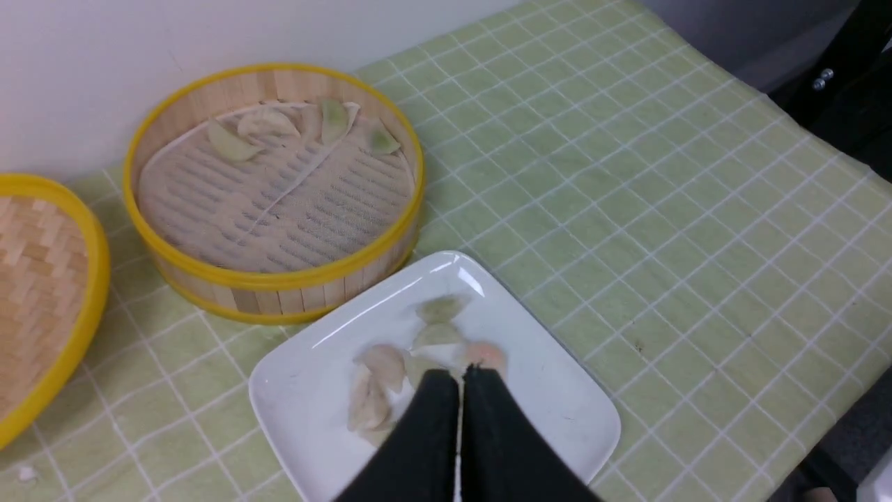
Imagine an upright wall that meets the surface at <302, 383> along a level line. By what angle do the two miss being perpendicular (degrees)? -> 12
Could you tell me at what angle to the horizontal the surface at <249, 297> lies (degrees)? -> 89
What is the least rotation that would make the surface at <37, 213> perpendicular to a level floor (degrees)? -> 60
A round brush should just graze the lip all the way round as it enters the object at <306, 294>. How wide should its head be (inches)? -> 9.7
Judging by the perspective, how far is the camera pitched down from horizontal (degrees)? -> 55
